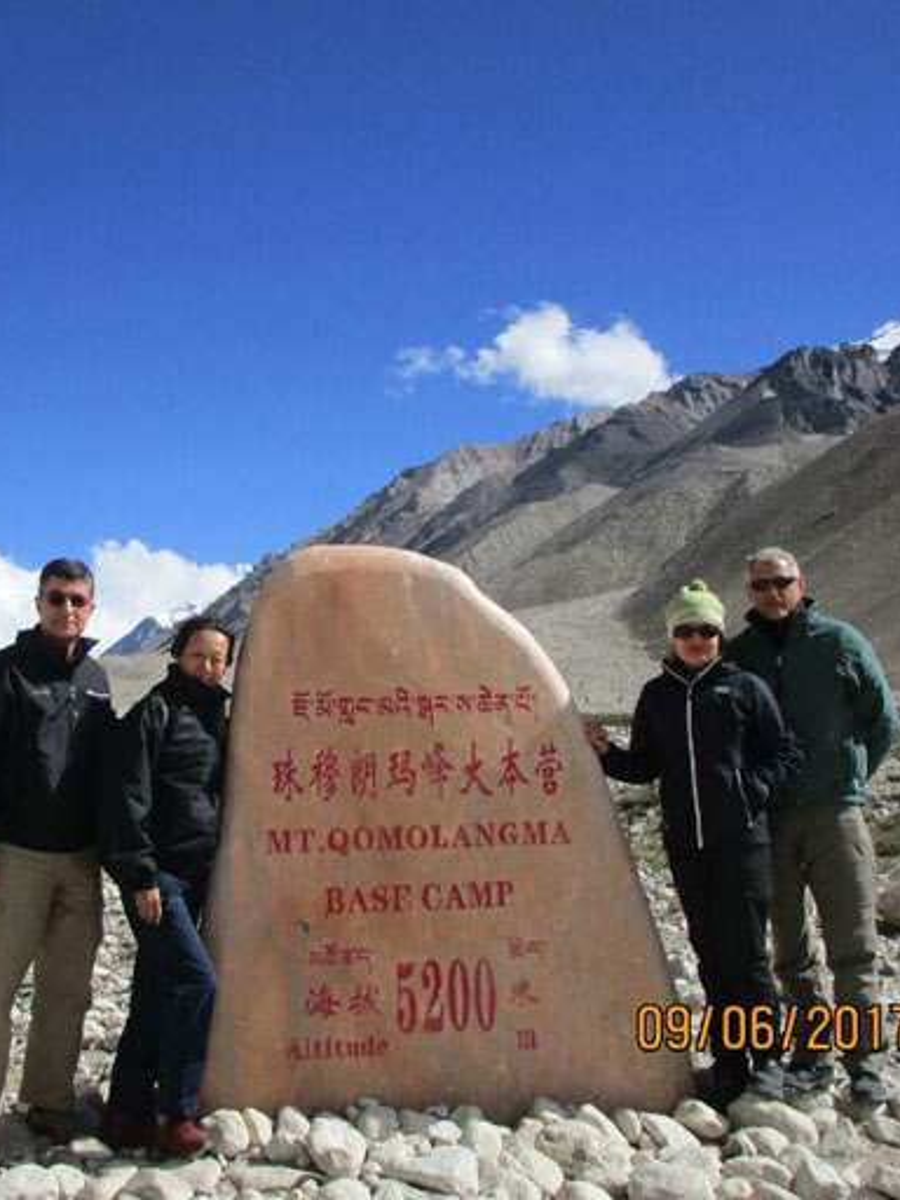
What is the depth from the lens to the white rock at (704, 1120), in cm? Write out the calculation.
Edges: (678, 1103), (724, 1138)
Actual size parallel to the image plane ≈ 24.4 cm
Apparent size = √((724 − 678)² + (1138 − 1103)²) = 58 px
Focal length ≈ 1260 px
Depth = focal length × actual size ÷ apparent size = 1260 × 24.4 ÷ 58 = 530.1 cm
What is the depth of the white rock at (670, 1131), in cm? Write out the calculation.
Edges: (641, 1125), (700, 1142)
Actual size parallel to the image plane ≈ 25.5 cm
Apparent size = √((700 − 641)² + (1142 − 1125)²) = 61 px
Depth = focal length × actual size ÷ apparent size = 1260 × 25.5 ÷ 61 = 526.7 cm
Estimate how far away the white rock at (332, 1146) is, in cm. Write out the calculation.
Edges: (336, 1116), (336, 1177)
Actual size parallel to the image plane ≈ 24.0 cm
Apparent size = 1177 − 1116 = 61 px
Depth = focal length × actual size ÷ apparent size = 1260 × 24.0 ÷ 61 = 495.7 cm
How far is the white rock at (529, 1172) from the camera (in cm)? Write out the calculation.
Edges: (504, 1147), (561, 1189)
Actual size parallel to the image plane ≈ 27.5 cm
Apparent size = √((561 − 504)² + (1189 − 1147)²) = 71 px
Depth = focal length × actual size ÷ apparent size = 1260 × 27.5 ÷ 71 = 488.0 cm
